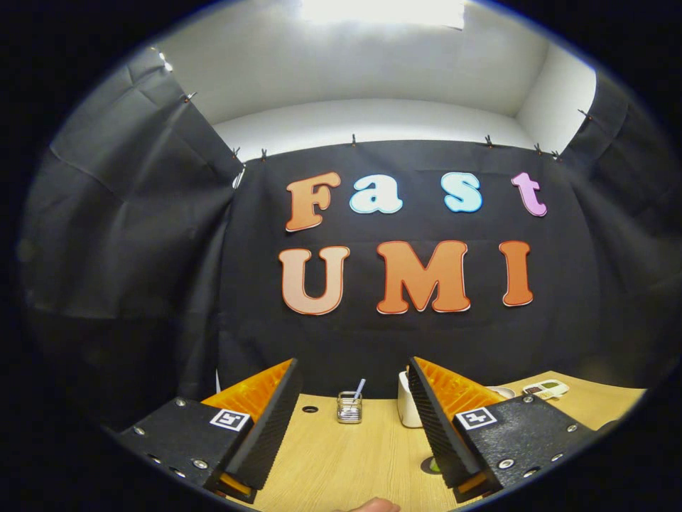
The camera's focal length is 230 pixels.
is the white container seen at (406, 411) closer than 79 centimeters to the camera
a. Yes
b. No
a. Yes
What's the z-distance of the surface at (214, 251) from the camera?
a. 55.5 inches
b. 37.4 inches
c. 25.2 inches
b. 37.4 inches
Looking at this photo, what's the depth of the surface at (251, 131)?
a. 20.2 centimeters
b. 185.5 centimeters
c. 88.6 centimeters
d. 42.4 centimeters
b. 185.5 centimeters
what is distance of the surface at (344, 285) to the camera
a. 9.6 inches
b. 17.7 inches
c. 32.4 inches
c. 32.4 inches
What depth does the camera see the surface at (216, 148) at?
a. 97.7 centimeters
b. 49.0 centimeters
a. 97.7 centimeters
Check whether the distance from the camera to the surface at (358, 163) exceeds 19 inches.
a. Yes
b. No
a. Yes
